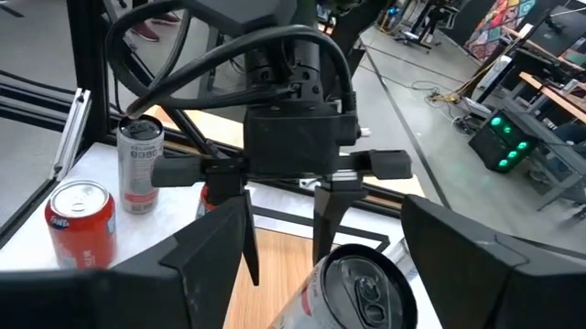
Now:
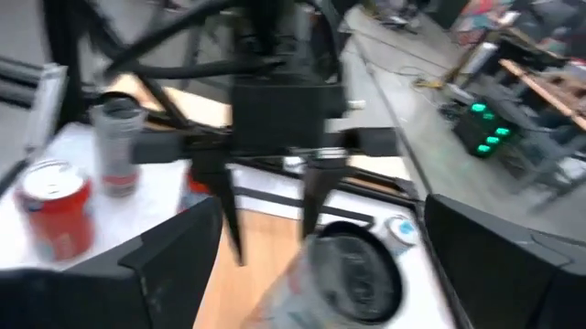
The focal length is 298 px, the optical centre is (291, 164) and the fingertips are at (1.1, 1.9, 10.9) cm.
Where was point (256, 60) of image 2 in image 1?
[270, 91]
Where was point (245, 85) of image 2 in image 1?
[258, 117]
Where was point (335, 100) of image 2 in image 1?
[345, 129]
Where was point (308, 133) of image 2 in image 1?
[319, 160]
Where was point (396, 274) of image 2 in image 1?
[410, 297]
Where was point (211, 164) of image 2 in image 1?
[227, 186]
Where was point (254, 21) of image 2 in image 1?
[271, 56]
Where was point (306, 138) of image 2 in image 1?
[317, 164]
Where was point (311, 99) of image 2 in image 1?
[322, 128]
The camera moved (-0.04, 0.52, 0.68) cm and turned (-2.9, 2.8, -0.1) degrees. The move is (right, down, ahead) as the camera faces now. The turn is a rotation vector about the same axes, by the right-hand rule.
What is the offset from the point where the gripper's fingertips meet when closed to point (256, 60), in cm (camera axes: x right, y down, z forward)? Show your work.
In image 1: (270, 91)
Lens distortion: small
Corrected for the turn = (270, 91) rotated by (2.9, -2.8, 0.1) degrees = (255, 74)
Shift in y = 74 - 60 = 14 px
Pixels from centre = 74 - 164 = -90 px
Depth = (focal length × move down - pixels from centre × move ahead) / shift = (298 × 0.52 - (-90) × 0.68) / 14 = (154.96 - (-61.2)) / 14 = 216.16 / 14 = 15.4 cm
Right of the camera = (x - centre x) × depth / focal length = (256 - 291) × 15.4 / 298 = -1.8 cm
Down from the camera = (y - centre y) × depth / focal length = (60 - 164) × 15.4 / 298 = -5.4 cm
From the fingertips = (right, down, depth) - fingertips = (-1.8, -5.4, 15.4) - (1.1, 1.9, 10.9) = (-2.9, -7.3, 4.5) cm
If I closed now, would that point be between the fingertips? no
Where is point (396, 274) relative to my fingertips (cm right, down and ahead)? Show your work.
In image 1: (410, 297)
Lens distortion: small
Corrected for the turn = (410, 297) rotated by (2.9, -2.8, 0.1) degrees = (391, 277)
Shift in x = 391 - 396 = -5 px, too small to triangulate
Depth ≈ 15.1 cm
Right of the camera = (x - centre x) × depth / focal length = (396 - 291) × 15.1 / 298 = 5.3 cm
Down from the camera = (y - centre y) × depth / focal length = (274 - 164) × 15.1 / 298 = 5.6 cm
From the fingertips = (right, down, depth) - fingertips = (5.3, 5.6, 15.1) - (1.1, 1.9, 10.9) = (4.2, 3.7, 4.2) cm
If I closed now, would that point be between the fingertips? no
